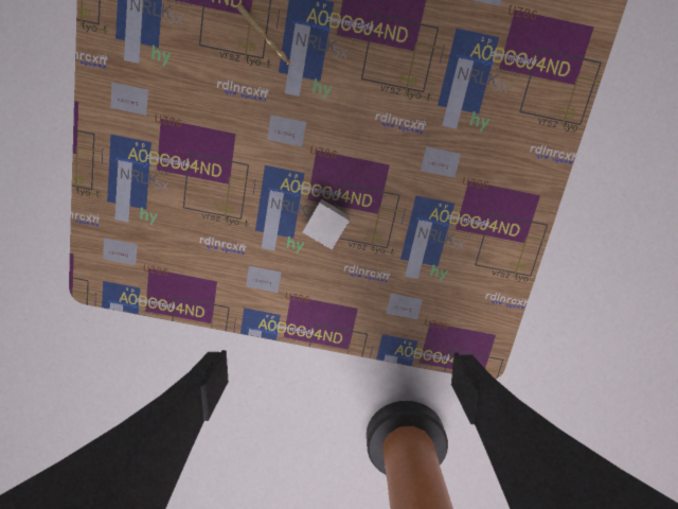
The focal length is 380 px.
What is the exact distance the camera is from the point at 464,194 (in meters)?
0.371

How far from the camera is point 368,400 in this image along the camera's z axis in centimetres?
42.7

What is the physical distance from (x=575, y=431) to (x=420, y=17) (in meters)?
0.466

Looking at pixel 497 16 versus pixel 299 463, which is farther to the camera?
pixel 299 463

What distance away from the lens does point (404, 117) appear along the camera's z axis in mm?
356

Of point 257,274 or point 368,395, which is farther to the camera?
point 368,395

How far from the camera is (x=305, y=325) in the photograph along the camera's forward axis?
0.406 meters

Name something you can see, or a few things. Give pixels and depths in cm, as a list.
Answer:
- cube (326,224): 34.8 cm

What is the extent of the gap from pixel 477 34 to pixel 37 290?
50.8cm

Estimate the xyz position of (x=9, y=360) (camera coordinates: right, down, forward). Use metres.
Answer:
(-0.370, 0.118, 0.424)

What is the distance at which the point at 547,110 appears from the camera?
35.2 centimetres

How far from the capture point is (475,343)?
16.03 inches

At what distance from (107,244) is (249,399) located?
22.5cm

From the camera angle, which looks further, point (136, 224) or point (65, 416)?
point (65, 416)

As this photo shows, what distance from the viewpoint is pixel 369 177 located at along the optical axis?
36.9 cm

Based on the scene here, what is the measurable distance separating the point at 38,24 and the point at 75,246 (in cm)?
20.6

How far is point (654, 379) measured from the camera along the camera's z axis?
41.4 cm

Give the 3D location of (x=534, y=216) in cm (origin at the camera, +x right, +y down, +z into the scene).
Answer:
(19.4, -3.7, 37.5)
